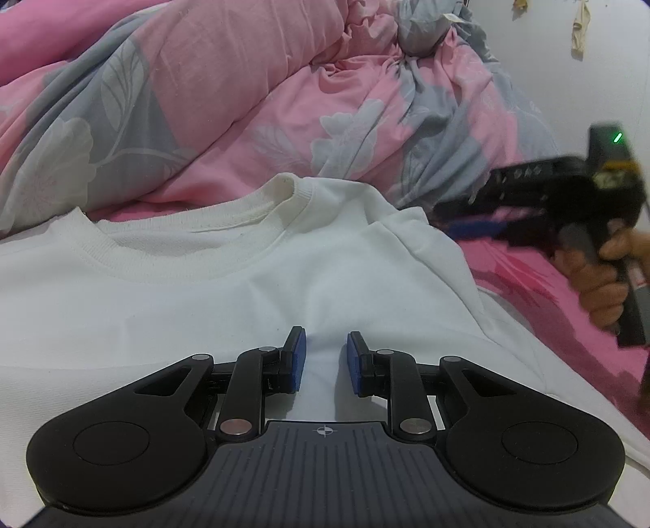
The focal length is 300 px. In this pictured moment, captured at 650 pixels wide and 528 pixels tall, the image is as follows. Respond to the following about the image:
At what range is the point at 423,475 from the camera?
4.7 cm

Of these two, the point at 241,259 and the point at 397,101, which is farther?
the point at 397,101

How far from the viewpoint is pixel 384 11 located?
343mm

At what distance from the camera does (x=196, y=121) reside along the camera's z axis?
8.28 inches

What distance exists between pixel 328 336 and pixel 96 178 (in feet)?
0.640

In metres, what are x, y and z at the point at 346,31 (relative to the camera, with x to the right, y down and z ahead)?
(0.029, -0.322, 0.323)

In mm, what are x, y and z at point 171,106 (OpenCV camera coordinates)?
(-118, -123, 187)

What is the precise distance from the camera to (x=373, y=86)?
289 millimetres

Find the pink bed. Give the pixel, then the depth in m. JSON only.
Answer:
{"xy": [540, 284], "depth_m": 0.310}

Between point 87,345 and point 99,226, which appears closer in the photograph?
point 87,345

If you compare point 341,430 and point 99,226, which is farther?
point 99,226

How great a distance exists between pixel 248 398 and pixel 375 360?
5.2 cm

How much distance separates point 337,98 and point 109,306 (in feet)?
0.890

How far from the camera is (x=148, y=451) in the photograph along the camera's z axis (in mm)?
47

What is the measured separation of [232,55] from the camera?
0.204 metres

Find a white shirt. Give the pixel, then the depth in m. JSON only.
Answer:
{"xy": [252, 301], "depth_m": 0.164}

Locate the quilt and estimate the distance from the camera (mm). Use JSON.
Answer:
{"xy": [244, 102], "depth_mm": 236}

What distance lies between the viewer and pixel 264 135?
249 millimetres

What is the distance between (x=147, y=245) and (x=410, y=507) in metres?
0.202

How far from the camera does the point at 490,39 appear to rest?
1.204 metres
